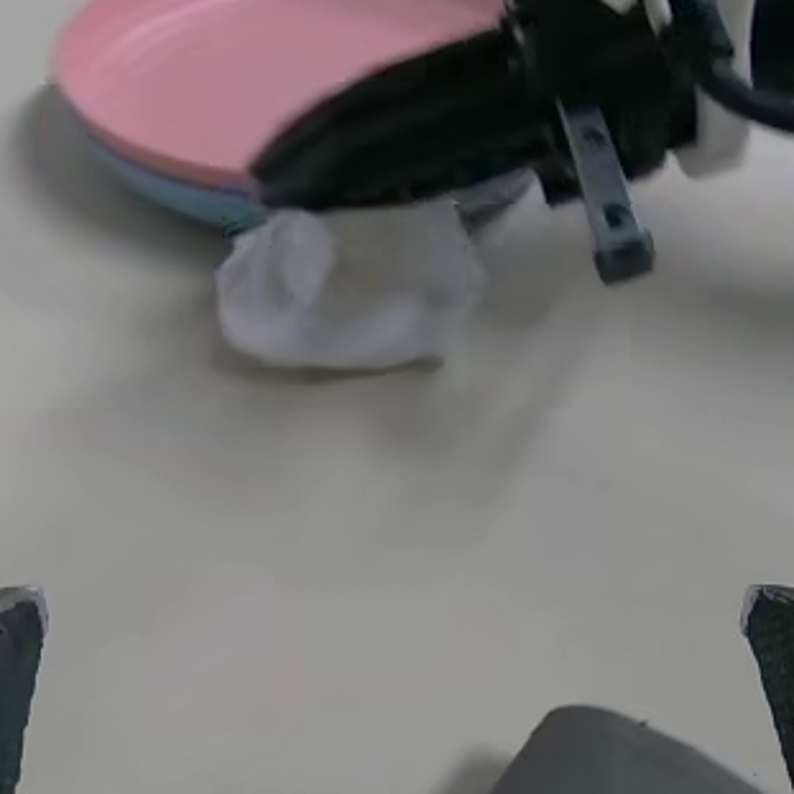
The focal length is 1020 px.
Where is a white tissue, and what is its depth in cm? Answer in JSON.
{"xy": [345, 289], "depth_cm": 28.2}
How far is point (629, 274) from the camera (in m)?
0.222
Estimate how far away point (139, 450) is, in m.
0.276
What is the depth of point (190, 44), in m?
0.401
